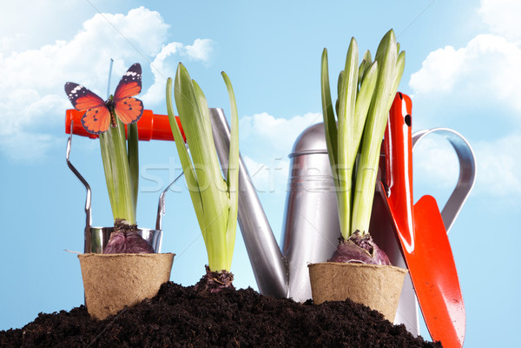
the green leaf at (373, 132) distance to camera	62.0 cm
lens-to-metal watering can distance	67.5 cm
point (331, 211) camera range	67.7 cm
